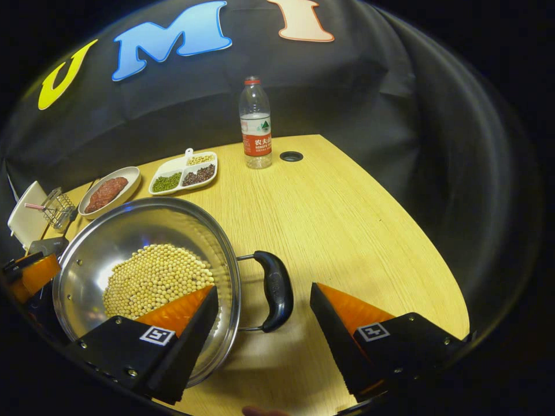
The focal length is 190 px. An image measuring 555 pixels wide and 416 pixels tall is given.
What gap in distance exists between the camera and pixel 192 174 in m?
0.369

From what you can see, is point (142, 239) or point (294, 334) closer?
point (294, 334)

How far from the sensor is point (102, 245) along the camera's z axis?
0.597 feet

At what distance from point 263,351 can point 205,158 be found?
1.492ft

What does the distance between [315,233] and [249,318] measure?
0.497 feet

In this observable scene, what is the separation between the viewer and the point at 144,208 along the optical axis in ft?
0.671

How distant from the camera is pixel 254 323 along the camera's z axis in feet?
0.517

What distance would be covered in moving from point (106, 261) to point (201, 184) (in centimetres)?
23.9

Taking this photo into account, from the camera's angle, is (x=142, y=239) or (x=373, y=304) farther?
(x=142, y=239)

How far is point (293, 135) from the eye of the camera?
21.07 inches

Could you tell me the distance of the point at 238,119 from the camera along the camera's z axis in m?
0.454

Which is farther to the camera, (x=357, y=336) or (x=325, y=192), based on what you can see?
(x=325, y=192)

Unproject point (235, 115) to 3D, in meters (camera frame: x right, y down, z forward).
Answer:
(-0.110, -0.289, 0.442)

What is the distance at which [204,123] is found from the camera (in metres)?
0.437

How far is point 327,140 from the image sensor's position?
50.5cm

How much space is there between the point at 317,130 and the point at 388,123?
25.3 centimetres

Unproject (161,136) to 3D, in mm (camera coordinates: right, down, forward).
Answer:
(-325, -239, 421)

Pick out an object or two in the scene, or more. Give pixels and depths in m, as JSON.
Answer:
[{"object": "pot", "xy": [121, 242], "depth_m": 0.203}, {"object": "soybeans", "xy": [155, 277], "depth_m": 0.184}]
